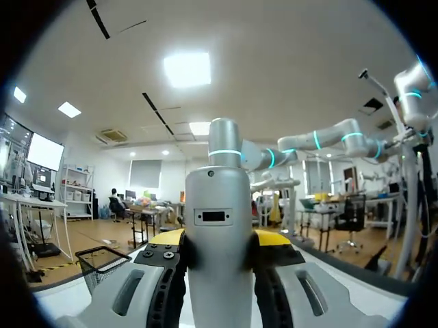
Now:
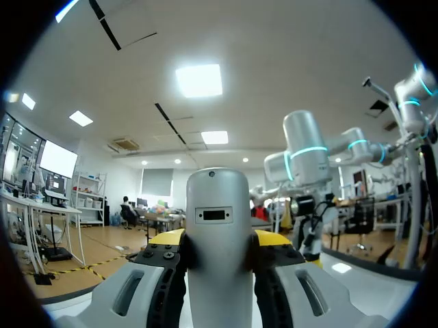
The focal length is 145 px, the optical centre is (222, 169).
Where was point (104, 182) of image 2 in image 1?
[92, 175]
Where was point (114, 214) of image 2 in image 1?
[103, 207]
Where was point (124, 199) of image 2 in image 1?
[112, 191]
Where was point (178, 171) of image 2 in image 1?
[167, 163]
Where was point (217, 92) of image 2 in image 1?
[206, 81]
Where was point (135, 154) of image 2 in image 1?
[123, 145]
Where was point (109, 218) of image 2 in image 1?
[98, 211]
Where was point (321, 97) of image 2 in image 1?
[314, 91]
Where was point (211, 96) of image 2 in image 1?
[199, 86]
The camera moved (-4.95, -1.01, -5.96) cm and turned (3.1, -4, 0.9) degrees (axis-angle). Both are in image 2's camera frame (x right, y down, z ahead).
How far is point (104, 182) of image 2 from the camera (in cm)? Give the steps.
Match in image 1: (92, 175)
Lens distortion: too large to triangulate
Estimated depth: about 361.9 cm
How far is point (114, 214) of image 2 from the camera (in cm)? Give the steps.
Match in image 1: (103, 207)
Lens distortion: too large to triangulate
Estimated depth: about 391.5 cm
